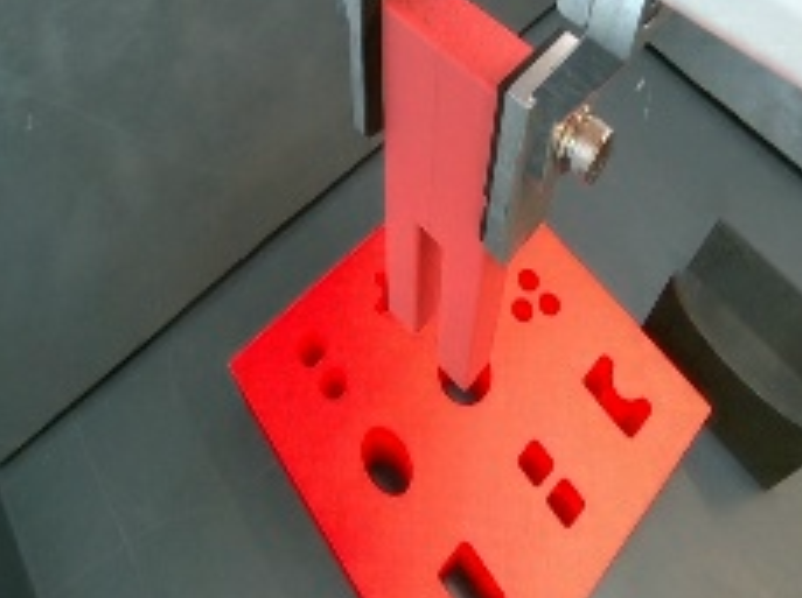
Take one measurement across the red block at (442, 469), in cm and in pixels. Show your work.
Actual size ~ 22.9 cm
Edges: (341, 561), (621, 308)
Apparent size = sqrt((621 - 341)**2 + (561 - 308)**2) = 377 px
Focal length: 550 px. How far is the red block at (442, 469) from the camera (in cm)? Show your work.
Depth = focal length * actual size / apparent size = 550 * 22.9 / 377 = 33.4 cm
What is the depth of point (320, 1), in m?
0.462
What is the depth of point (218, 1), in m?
0.418
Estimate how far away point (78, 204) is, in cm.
37.6
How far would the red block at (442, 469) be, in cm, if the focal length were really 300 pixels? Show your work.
Depth = focal length * actual size / apparent size = 300 * 22.9 / 377 = 18.2 cm
